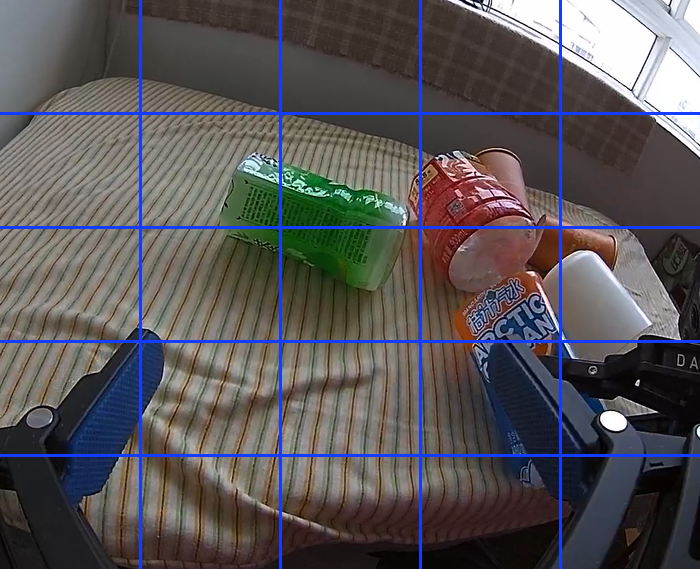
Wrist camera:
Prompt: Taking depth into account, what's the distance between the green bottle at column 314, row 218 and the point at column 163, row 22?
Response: Approximately 0.439 meters.

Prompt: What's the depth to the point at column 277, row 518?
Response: 0.166 meters.

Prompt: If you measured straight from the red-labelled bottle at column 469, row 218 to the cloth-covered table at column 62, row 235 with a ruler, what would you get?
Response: Approximately 0.288 meters.

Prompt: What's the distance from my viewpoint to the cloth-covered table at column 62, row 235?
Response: It's roughly 0.221 meters from the lens.

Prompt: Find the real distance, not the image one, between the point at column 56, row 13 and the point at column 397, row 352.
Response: About 0.525 meters, straight-line.

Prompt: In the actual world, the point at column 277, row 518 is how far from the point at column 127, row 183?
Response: About 0.266 meters apart.

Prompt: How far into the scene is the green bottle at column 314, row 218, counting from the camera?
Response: Looks like 0.245 meters.

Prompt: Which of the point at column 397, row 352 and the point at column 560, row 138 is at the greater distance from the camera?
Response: Farther: the point at column 560, row 138

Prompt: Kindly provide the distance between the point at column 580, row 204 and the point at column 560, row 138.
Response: ~0.154 meters

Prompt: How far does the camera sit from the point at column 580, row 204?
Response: Around 0.657 meters.

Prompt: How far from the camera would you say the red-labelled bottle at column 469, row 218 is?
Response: 0.274 meters from the camera.

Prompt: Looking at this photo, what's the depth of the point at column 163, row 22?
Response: Roughly 0.425 meters from the viewpoint.

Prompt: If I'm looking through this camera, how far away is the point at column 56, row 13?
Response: The camera is 0.295 meters from the point at column 56, row 13.

